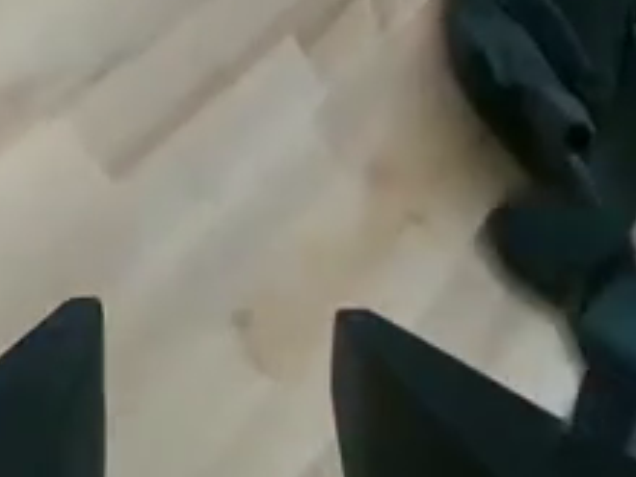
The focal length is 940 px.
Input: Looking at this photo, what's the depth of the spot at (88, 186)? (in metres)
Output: 0.431 metres
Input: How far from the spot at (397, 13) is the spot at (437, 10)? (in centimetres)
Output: 4.5 centimetres
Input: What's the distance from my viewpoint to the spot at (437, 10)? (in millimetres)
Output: 652 millimetres
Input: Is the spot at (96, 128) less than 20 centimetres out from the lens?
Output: no
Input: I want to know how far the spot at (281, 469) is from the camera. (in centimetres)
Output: 49.4 centimetres
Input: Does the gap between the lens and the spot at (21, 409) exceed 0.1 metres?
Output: no
